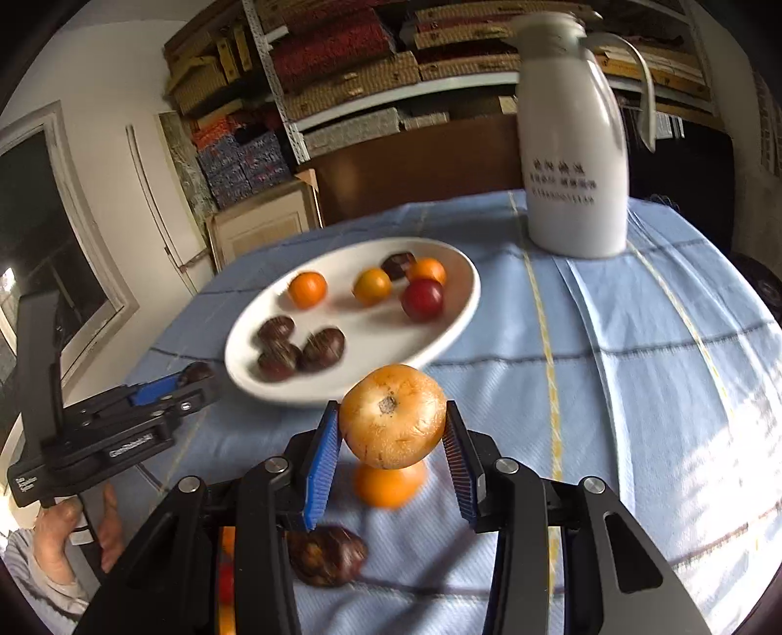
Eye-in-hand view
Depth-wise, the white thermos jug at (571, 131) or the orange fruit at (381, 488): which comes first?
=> the orange fruit
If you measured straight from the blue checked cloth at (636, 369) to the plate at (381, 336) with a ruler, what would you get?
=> approximately 218 millimeters
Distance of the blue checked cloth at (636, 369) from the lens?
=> approximately 169 millimeters
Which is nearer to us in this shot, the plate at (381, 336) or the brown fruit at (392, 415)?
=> the brown fruit
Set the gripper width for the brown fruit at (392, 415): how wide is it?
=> approximately 42 millimeters
